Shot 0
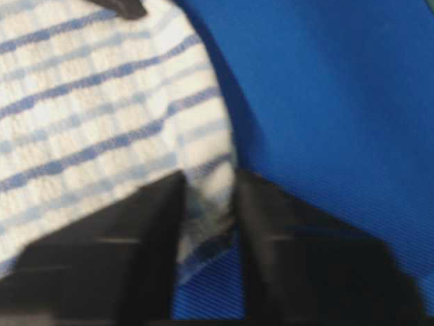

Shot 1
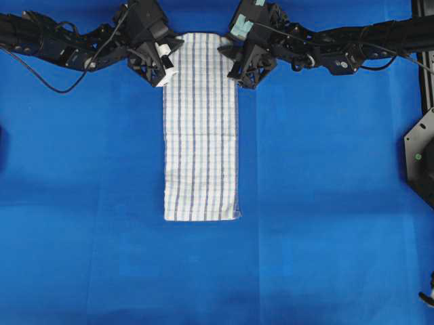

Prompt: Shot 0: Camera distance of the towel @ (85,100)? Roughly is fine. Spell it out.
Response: seventeen centimetres

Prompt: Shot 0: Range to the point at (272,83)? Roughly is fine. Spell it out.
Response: seventeen centimetres

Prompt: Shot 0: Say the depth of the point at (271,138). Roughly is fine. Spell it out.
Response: seventeen centimetres

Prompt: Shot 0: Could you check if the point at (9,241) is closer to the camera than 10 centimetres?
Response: no

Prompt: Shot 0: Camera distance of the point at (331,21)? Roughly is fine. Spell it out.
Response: eighteen centimetres

